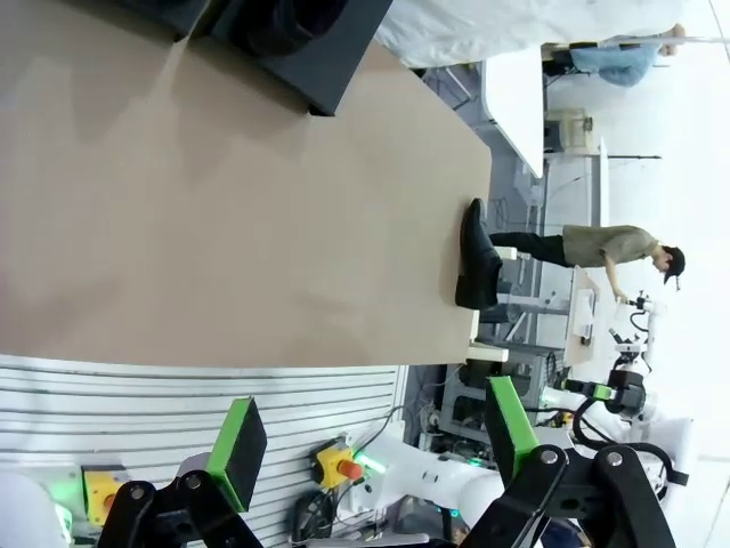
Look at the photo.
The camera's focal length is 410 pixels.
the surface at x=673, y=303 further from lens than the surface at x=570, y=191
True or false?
false

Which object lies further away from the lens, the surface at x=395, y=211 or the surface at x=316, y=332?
the surface at x=395, y=211

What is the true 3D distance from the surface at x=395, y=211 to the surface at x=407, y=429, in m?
approx. 2.05 meters

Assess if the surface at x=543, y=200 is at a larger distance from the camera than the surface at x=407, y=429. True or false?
true

